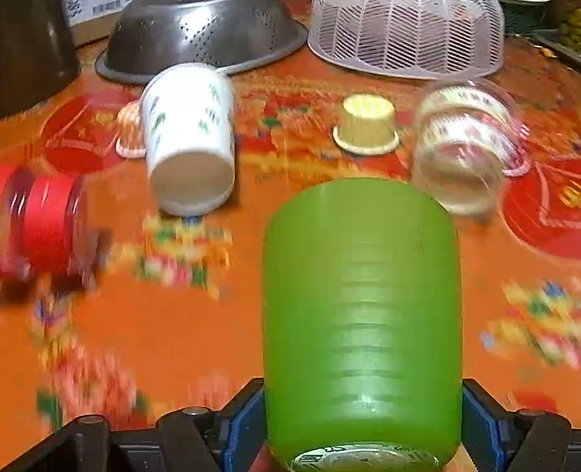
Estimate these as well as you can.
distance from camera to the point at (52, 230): 22 cm
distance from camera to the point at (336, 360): 12 cm
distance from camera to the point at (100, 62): 51 cm
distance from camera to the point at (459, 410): 12 cm
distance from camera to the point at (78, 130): 40 cm
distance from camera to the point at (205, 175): 27 cm
